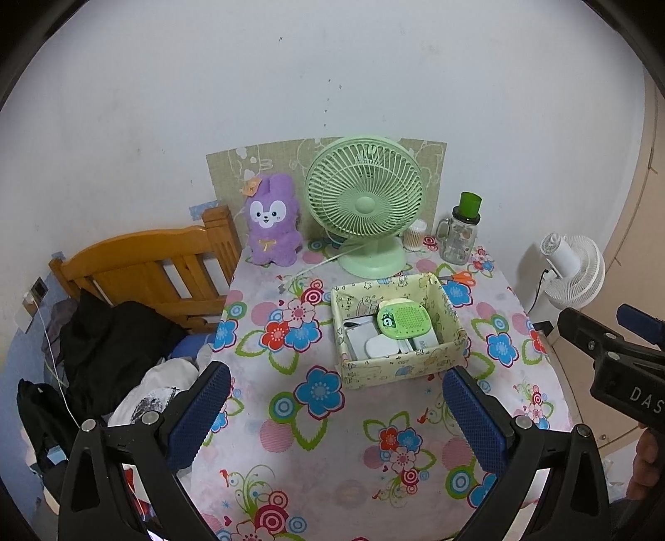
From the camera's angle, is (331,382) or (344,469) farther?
(331,382)

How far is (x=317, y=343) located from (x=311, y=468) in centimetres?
23.1

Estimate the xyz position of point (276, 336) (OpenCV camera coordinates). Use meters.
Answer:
(-0.115, 0.091, 0.489)

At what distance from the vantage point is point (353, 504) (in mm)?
272

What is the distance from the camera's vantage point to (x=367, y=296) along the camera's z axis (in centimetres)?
45.5

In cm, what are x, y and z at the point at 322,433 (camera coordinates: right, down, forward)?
(-1.9, 22.3, 35.5)

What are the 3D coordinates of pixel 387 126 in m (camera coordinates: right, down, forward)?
(0.123, -0.382, 0.496)

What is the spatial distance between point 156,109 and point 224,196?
32.0cm

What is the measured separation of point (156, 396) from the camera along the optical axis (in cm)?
49.6

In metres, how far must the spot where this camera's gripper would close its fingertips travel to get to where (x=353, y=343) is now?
0.305

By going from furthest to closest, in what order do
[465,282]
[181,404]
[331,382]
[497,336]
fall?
[465,282], [497,336], [331,382], [181,404]

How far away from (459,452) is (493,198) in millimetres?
686

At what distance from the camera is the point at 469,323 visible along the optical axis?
1.597 ft

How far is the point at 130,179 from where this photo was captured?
0.498 meters

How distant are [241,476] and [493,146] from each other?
3.007 ft

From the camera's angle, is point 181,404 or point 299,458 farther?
point 299,458

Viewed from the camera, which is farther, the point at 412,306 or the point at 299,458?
the point at 412,306

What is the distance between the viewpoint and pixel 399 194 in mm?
394

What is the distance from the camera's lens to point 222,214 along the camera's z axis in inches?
22.76

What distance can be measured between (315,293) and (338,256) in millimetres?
123

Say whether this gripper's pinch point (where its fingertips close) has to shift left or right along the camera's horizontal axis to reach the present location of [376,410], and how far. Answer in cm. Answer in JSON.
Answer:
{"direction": "right", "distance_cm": 6.8}

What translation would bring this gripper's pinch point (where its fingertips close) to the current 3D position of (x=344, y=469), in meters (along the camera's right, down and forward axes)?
(0.015, 0.231, 0.181)

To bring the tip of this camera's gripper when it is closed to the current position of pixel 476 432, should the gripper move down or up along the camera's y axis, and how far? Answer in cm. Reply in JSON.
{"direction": "down", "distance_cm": 1.8}

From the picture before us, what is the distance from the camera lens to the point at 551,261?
0.616 meters

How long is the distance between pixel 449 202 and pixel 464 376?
0.678 meters

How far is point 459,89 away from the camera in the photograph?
0.414m

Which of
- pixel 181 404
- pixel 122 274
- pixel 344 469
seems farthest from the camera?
pixel 122 274
